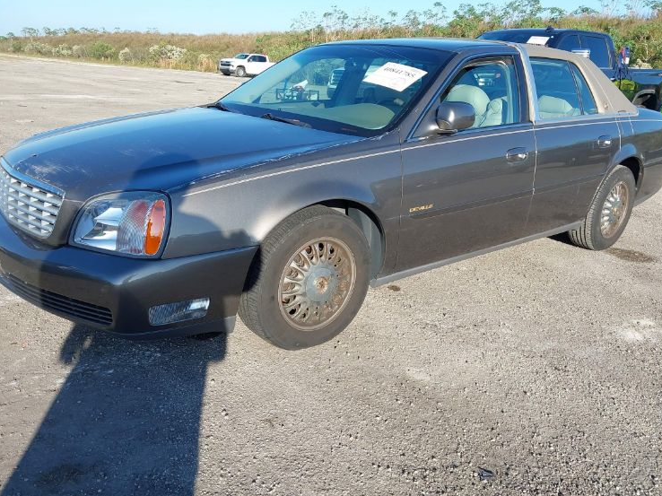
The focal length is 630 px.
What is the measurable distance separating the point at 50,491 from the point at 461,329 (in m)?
2.37

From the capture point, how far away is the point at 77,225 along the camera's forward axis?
285cm

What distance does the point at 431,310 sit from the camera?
13.2 feet

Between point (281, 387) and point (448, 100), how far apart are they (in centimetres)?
203

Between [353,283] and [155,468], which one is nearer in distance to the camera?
[155,468]

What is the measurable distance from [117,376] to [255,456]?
92 centimetres

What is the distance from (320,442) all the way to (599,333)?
2.09 meters

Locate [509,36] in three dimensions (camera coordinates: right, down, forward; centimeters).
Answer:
(302, -359, 1068)

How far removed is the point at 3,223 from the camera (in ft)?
10.7

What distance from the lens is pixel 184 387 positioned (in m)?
2.97

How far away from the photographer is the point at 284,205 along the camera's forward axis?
306 centimetres

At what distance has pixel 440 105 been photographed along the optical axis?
365cm

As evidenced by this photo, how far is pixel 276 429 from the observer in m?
2.70

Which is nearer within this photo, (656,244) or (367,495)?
(367,495)

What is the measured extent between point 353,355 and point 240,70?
3325cm

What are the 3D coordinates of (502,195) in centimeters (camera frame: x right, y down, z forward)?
(113, -34, 413)

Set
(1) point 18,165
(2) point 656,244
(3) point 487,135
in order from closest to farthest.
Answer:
(1) point 18,165
(3) point 487,135
(2) point 656,244

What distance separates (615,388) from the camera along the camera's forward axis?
3194 mm

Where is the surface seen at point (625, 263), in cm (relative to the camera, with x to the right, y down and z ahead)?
(242, 13, 516)

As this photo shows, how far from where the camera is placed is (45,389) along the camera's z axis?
2887 mm

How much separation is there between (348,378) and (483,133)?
1835 mm

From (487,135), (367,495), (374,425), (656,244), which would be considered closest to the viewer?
(367,495)

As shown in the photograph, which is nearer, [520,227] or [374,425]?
[374,425]
